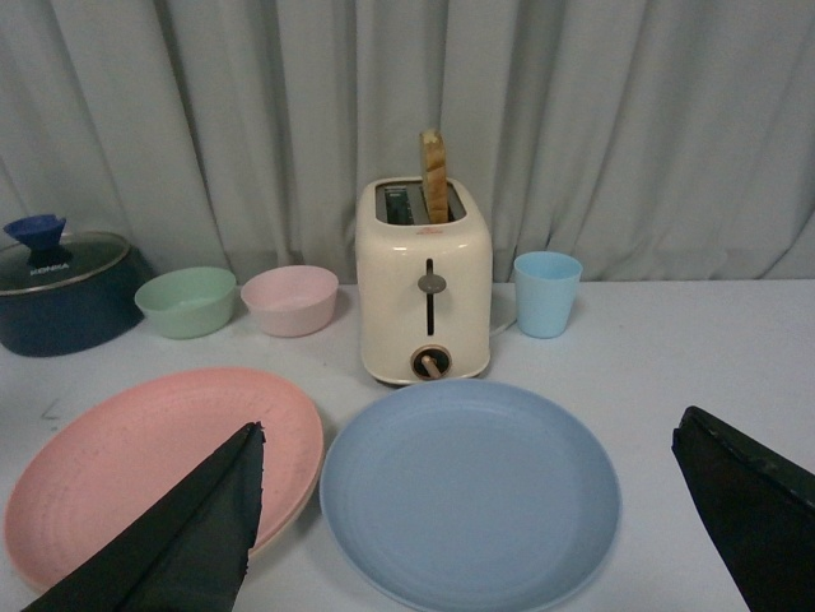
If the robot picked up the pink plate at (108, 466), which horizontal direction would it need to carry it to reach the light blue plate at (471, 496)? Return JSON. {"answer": "right"}
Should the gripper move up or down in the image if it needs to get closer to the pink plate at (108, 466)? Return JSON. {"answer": "down"}
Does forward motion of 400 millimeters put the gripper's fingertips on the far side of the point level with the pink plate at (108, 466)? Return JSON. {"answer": true}
